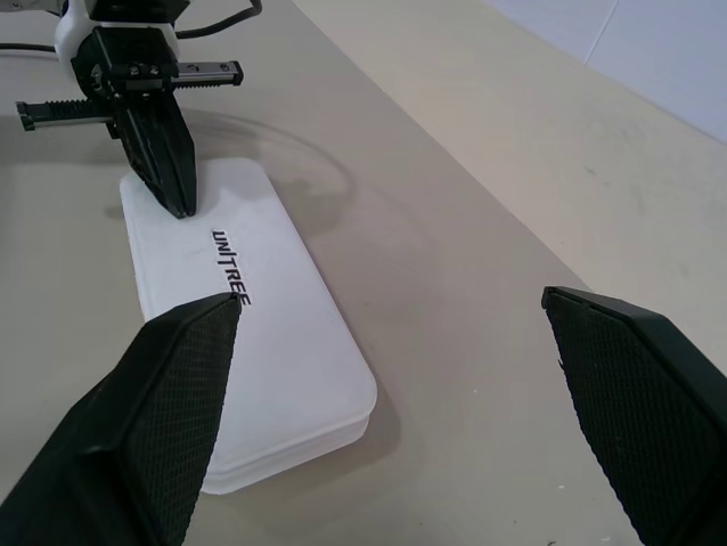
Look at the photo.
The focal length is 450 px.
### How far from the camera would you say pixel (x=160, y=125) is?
26.0 cm

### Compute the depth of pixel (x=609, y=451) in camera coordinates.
7.6 cm

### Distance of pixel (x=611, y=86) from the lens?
61.8 cm

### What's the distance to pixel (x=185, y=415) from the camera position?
7.0 cm

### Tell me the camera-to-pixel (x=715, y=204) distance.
44.2 cm

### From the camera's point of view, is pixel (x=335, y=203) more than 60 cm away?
no

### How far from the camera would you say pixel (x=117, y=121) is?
25.7 cm

